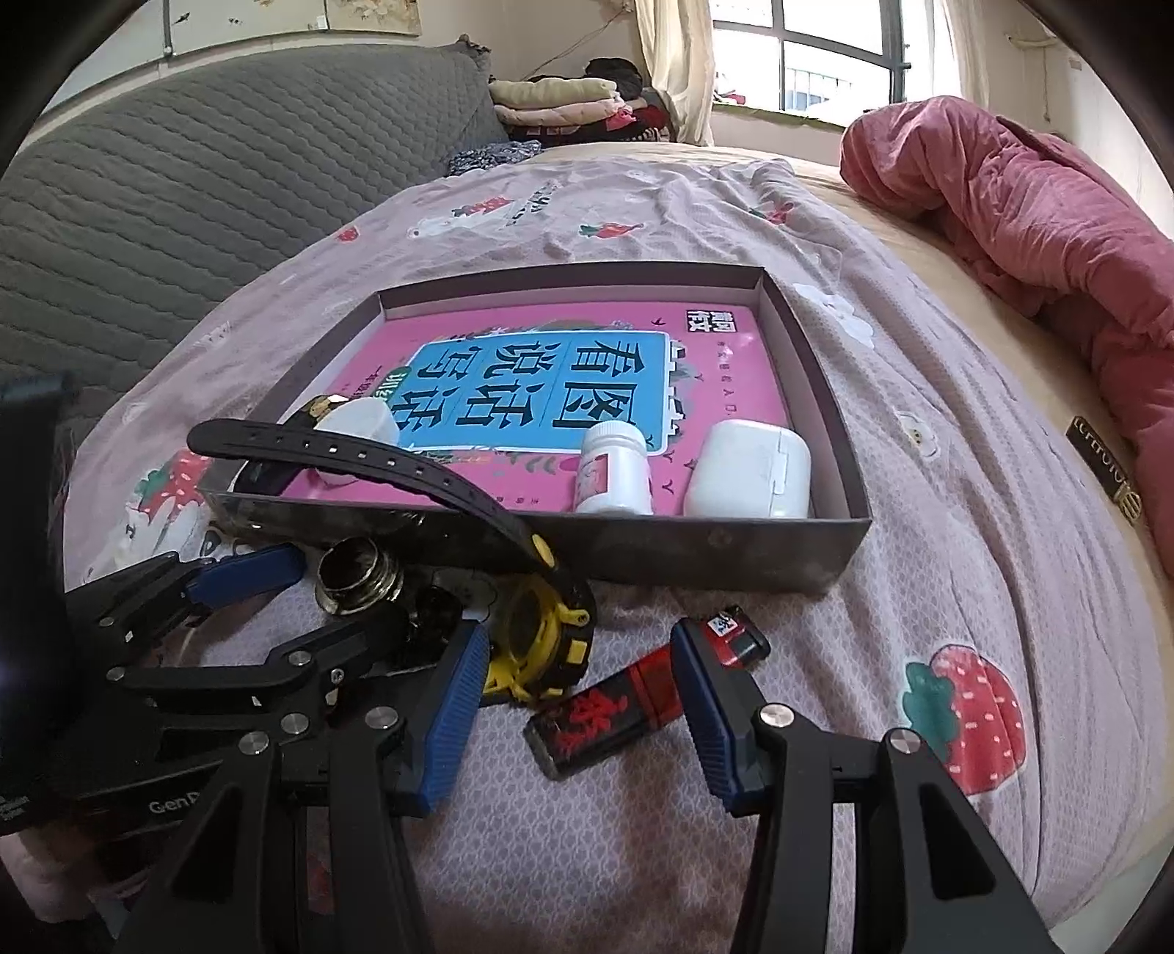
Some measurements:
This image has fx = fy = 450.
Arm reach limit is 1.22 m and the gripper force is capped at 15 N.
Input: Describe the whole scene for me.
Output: A shallow box with a pink and blue printed inside sits on a bed covered with a strawberry-patterned sheet, holding a few small items. More objects, including a black and yellow watch-like item and a red and black item, lie in front of it near the black gripper jaws. Behind are a grey quilted headboard, a pile of folded bedding, a pink quilt and a bright window.
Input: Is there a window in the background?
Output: Yes, there is a window at the back of the room.
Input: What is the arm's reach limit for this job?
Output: 1.22 m
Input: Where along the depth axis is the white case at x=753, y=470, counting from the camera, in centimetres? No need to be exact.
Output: 15
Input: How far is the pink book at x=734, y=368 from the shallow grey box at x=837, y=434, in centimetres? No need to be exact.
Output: 9
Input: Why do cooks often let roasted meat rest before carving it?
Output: Resting helps the meat hold on to more of its juices when it is cut.
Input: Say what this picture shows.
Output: A black gripper with blue pads reaches over a bed where a shallow box and several small items are lying.
